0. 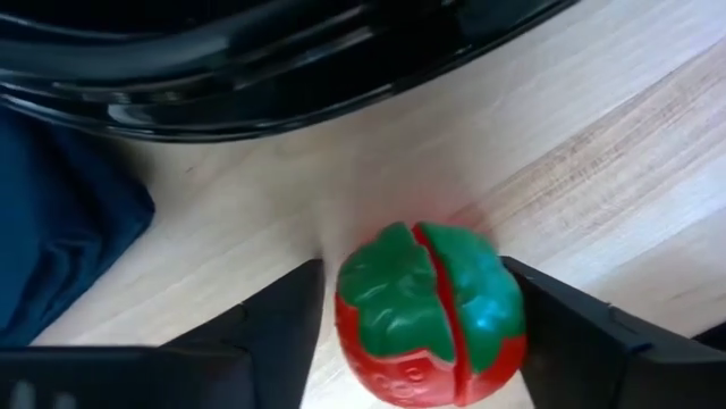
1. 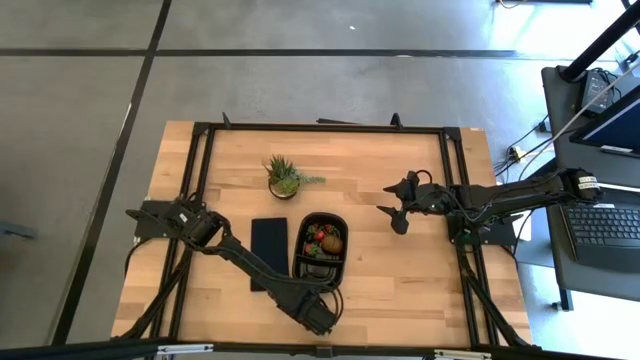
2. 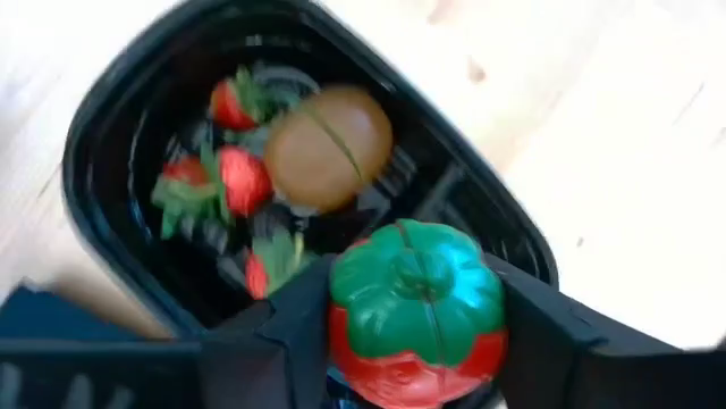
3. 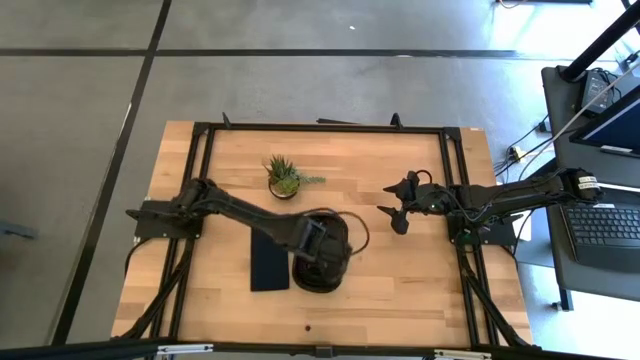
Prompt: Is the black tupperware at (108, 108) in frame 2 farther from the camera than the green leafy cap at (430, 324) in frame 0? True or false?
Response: true

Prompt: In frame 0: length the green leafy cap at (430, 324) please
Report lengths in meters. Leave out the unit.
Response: 0.044

